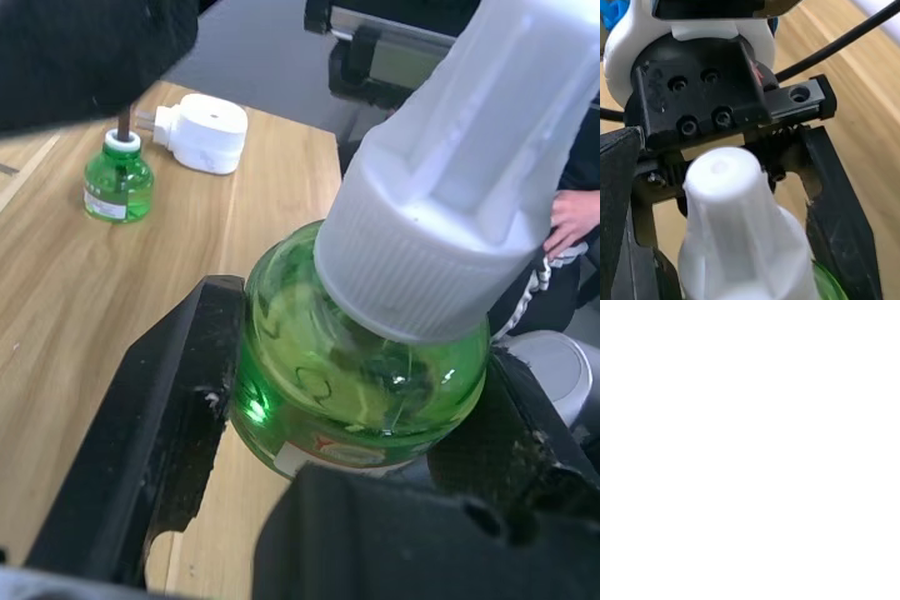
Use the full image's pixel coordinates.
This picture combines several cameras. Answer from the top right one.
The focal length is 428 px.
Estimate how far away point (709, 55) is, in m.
0.14
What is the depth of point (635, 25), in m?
0.15
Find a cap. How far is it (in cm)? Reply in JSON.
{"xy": [733, 236], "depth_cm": 8.8}
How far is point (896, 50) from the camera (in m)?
0.43
